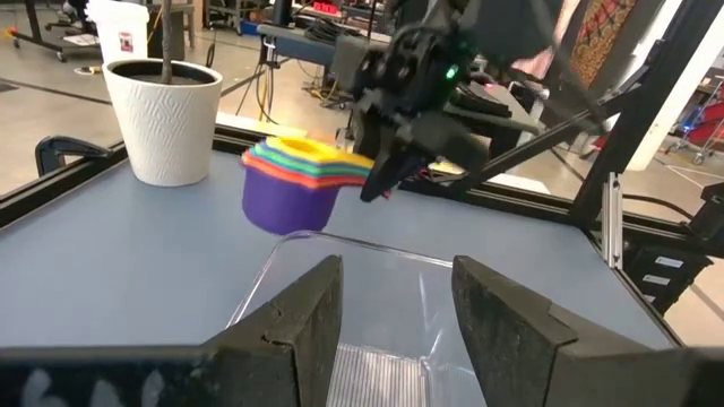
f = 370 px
the measuring cups @ (296, 180) vs the spot at pixel (117, 239) farther:
spot at pixel (117, 239)
the spot at pixel (22, 222)/the spot at pixel (50, 330) farther from lens:
spot at pixel (22, 222)
range the measuring cups @ (296, 180) to the spot at pixel (284, 171) (cm):
1.2
closer to viewer the spot at pixel (161, 334) vs the spot at pixel (611, 218):
spot at pixel (161, 334)
the spot at pixel (284, 171) camera depth (cm):
29.0
the spot at pixel (138, 301) z distance from camera (cm):
31.7
3D dist the spot at pixel (611, 218) to the spot at pixel (22, 222) (cm):
76.4
